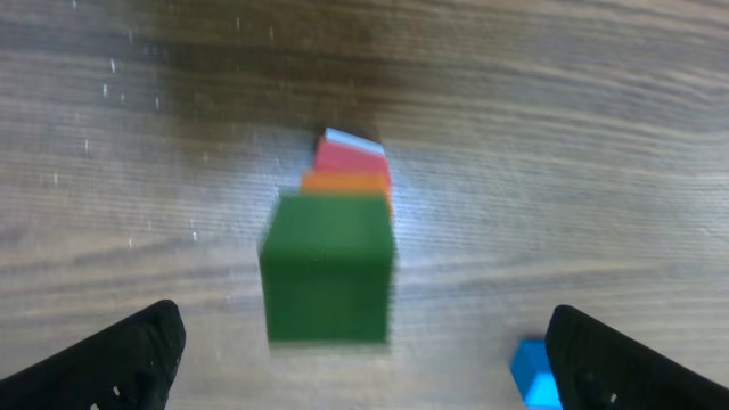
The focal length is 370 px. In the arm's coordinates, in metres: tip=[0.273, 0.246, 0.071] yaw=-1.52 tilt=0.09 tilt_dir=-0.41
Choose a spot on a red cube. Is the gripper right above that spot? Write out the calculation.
Red cube: pixel (351, 150)
Spot straight below the gripper: (359, 199)
Gap right in the image: about -0.005 m
Gap up in the image: about 0.028 m
Image right, in the arm's axes = (cos(yaw), sin(yaw)) = (cos(-1.52), sin(-1.52)) = (0.051, -0.999)
Image up, in the arm's axes = (-sin(yaw), cos(yaw)) = (0.999, 0.051)
Move = gap right * image right + gap up * image up = -0.005 * (0.051, -0.999) + 0.028 * (0.999, 0.051) = (0.028, 0.006) m
Target = tip + move = (0.273, 0.246) + (0.028, 0.006) = (0.301, 0.252) m
Distance to move = sqrt(0.028^2 + 0.006^2) = 0.029 m
Lined up (within 0.02 m)? 0.029 >= 0.02, so no
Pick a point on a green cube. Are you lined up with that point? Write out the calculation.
Green cube: pixel (328, 268)
Spot straight below the gripper: (359, 199)
Gap right in the image: about -0.009 m
Gap up in the image: about 0.027 m (measured parallel to the ground, though from here the point appears below the landing spot)
Image right, in the arm's axes = (cos(yaw), sin(yaw)) = (cos(-1.52), sin(-1.52)) = (0.051, -0.999)
Image up, in the arm's axes = (-sin(yaw), cos(yaw)) = (0.999, 0.051)
Move = gap right * image right + gap up * image up = -0.009 * (0.051, -0.999) + 0.027 * (0.999, 0.051) = (0.027, 0.010) m
Target = tip + move = (0.273, 0.246) + (0.027, 0.010) = (0.300, 0.256) m
Distance to move = sqrt(0.027^2 + 0.010^2) = 0.029 m
Lined up (within 0.02 m)? 0.029 >= 0.02, so no
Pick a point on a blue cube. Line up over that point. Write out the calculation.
Blue cube: pixel (534, 372)
Spot straight below the gripper: (359, 199)
Gap right in the image: about 0.099 m
Gap up in the image: about -0.097 m
Image right, in the arm's axes = (cos(yaw), sin(yaw)) = (cos(-1.52), sin(-1.52)) = (0.051, -0.999)
Image up, in the arm's axes = (-sin(yaw), cos(yaw)) = (0.999, 0.051)
Move = gap right * image right + gap up * image up = 0.099 * (0.051, -0.999) + (-0.097) * (0.999, 0.051) = (-0.092, -0.104) m
Target = tip + move = (0.273, 0.246) + (-0.092, -0.104) = (0.181, 0.142) m
Distance to move = sqrt((-0.092)^2 + (-0.104)^2) = 0.139 m
Already lined up (within 0.02 m)? 0.139 >= 0.02, so no
